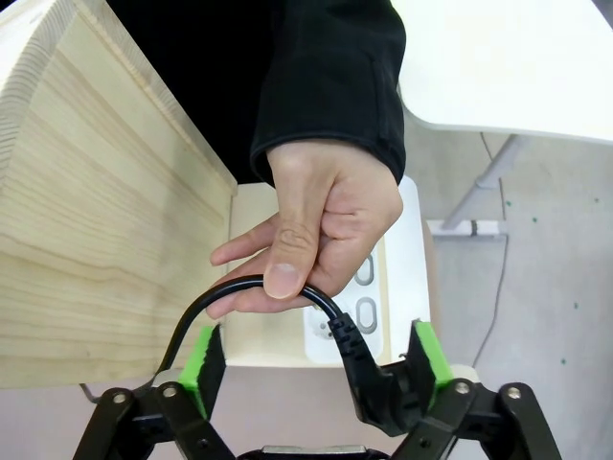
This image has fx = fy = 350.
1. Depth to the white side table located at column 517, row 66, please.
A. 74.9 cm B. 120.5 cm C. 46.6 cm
C
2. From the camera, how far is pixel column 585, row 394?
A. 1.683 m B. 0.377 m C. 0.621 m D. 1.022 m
D
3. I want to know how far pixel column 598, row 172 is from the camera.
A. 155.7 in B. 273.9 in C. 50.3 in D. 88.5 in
C
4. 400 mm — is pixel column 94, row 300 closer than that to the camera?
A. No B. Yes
B
